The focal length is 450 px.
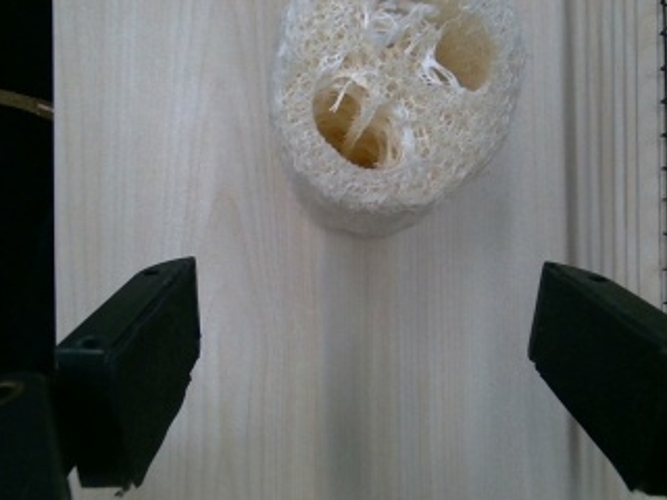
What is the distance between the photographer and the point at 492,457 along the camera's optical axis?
182 mm

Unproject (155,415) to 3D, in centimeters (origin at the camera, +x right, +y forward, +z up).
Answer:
(-3.0, 7.5, -2.8)

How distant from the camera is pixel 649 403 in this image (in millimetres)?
68

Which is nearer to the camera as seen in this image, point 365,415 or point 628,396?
point 628,396

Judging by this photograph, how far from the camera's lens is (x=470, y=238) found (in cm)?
18.3

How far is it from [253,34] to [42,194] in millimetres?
191

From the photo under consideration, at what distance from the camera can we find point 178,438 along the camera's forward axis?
181 millimetres

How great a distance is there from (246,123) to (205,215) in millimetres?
41

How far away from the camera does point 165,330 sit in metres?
0.080

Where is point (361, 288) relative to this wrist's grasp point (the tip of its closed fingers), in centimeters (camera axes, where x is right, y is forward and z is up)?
(0.6, 7.0, -0.9)

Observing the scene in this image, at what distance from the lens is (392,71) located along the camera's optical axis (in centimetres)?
10.1

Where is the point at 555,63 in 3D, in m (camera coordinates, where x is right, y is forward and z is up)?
(0.089, 0.184, 0.075)

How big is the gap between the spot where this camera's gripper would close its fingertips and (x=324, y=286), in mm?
71

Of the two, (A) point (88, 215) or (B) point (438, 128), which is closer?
(B) point (438, 128)

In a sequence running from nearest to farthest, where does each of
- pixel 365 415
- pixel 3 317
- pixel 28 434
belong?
pixel 28 434 → pixel 365 415 → pixel 3 317

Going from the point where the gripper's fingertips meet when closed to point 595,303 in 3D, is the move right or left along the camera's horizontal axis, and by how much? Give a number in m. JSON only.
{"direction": "right", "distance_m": 0.040}

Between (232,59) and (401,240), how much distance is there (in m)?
0.101

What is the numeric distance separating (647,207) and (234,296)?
169 millimetres

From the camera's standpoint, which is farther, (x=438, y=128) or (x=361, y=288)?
(x=361, y=288)

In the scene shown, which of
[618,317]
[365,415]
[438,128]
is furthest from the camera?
[365,415]

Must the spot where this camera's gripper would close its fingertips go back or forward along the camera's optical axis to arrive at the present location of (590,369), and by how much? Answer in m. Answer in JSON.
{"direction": "back", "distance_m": 0.031}

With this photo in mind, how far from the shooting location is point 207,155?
18.3 centimetres

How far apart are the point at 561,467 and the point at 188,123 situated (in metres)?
0.204

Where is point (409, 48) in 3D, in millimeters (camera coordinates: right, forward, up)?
(17, 101, 45)

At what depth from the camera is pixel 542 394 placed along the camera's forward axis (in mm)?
183

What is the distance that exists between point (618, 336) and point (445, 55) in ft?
0.227

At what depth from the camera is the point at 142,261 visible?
18.2cm
